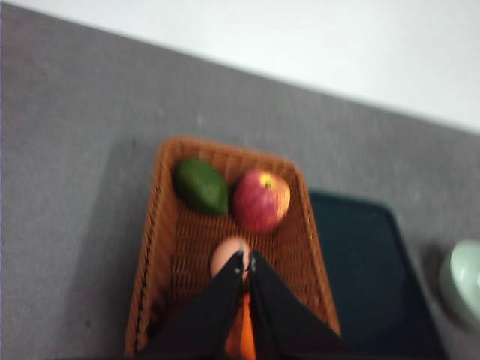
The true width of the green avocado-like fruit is 65 mm.
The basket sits 405 mm from the camera.
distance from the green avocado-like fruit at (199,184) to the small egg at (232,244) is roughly 82 mm
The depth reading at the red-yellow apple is 400 mm.
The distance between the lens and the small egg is 379 mm.
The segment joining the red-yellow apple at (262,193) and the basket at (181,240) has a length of 112 mm.
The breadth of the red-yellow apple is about 67 mm.
